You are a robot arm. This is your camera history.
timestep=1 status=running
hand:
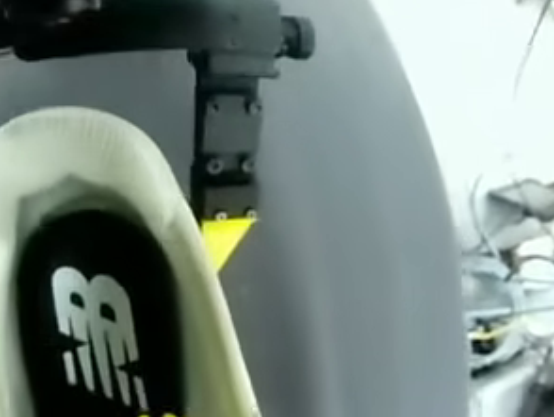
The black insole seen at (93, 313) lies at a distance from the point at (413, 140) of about 229 mm.
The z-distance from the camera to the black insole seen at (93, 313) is 129 mm.
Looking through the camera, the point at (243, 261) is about 197 mm away.
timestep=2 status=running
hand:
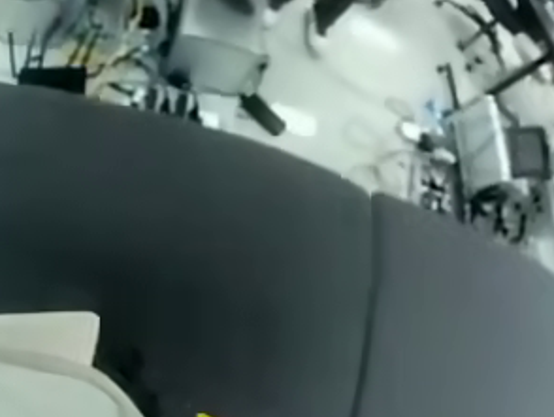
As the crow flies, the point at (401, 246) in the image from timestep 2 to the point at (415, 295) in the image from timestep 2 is 58 mm.
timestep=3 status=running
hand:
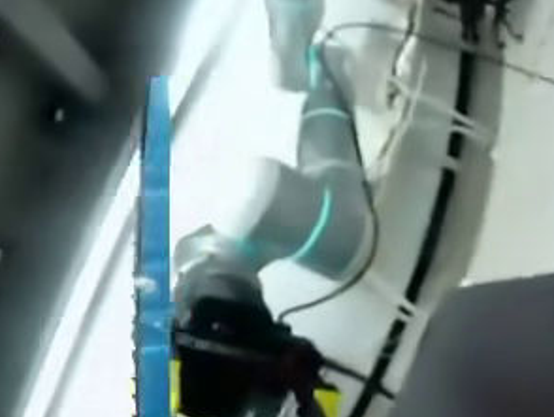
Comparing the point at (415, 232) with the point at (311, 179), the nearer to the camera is the point at (311, 179).
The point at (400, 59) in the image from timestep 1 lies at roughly 285 mm from the camera.
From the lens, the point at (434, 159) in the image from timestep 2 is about 1707 mm away.
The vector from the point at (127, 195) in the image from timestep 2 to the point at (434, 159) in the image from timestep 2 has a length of 1639 mm.
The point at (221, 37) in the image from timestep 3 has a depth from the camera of 3566 mm.
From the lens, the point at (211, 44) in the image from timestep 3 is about 3537 mm away.
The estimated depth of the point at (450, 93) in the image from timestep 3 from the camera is 3382 mm.
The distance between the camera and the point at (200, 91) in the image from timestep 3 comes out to 3446 mm.
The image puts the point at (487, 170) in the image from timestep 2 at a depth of 1581 mm.
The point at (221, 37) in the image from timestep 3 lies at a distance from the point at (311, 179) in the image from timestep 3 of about 3556 mm.
